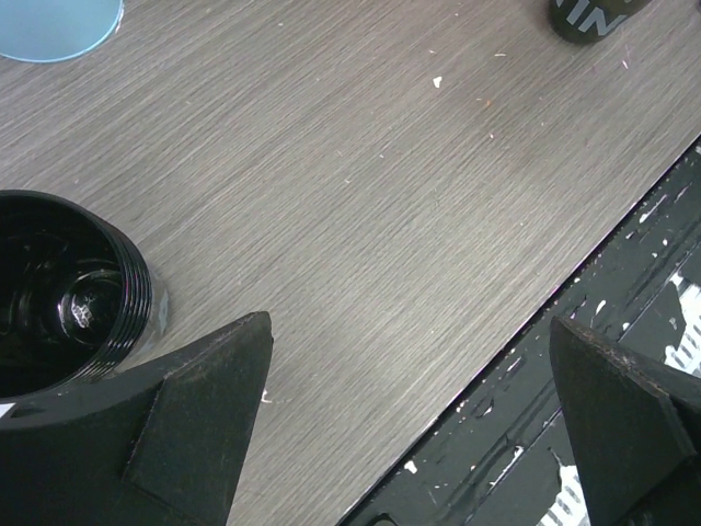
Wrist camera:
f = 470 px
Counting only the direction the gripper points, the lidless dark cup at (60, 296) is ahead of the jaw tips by 8.0 cm.
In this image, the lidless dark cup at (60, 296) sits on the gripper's left.
